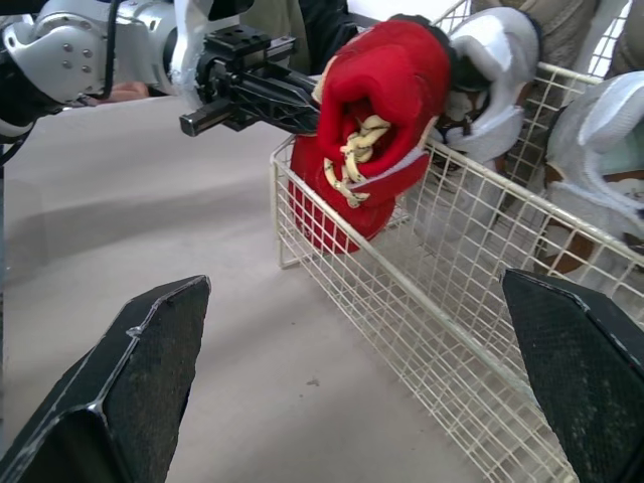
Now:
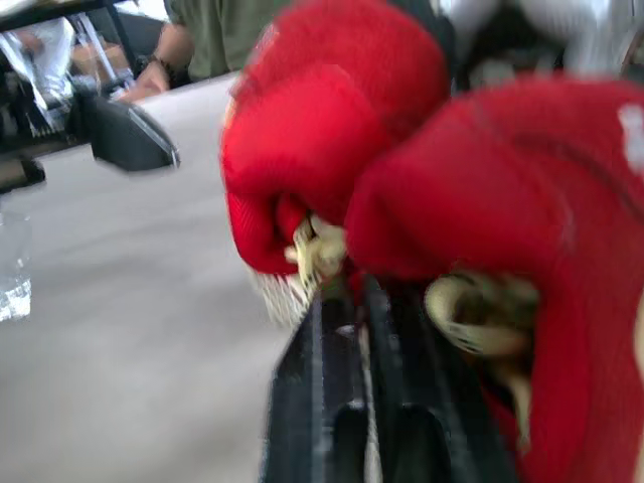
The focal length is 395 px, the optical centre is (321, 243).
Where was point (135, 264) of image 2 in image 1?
[151, 224]
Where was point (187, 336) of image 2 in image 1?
[204, 275]
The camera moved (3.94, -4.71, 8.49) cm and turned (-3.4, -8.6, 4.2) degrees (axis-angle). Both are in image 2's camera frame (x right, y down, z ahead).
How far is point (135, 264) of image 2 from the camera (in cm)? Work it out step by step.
Match in image 1: (151, 224)
Lens distortion: small
Corrected for the turn = (151, 224) rotated by (3.4, 8.6, -4.2) degrees = (215, 212)
Shift in x = 215 − 135 = 80 px
Pixels from centre = 215 − 321 = -106 px
Depth = (focal length × move right − pixels from centre × move ahead) / shift = (395 × 3.94 − (-106) × 8.49) / 80 = (1556.3 − (-899.94)) / 80 = 2456.24 / 80 = 30.7 cm
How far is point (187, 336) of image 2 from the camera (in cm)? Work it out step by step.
Match in image 1: (204, 275)
Lens distortion: small
Corrected for the turn = (204, 275) rotated by (3.4, 8.6, -4.2) degrees = (268, 257)
Shift in x = 268 − 187 = 81 px
Pixels from centre = 268 − 321 = -53 px
Depth = (focal length × move right − pixels from centre × move ahead) / shift = (395 × 3.94 − (-53) × 8.49) / 81 = (1556.3 − (-449.97)) / 81 = 2006.27 / 81 = 24.8 cm
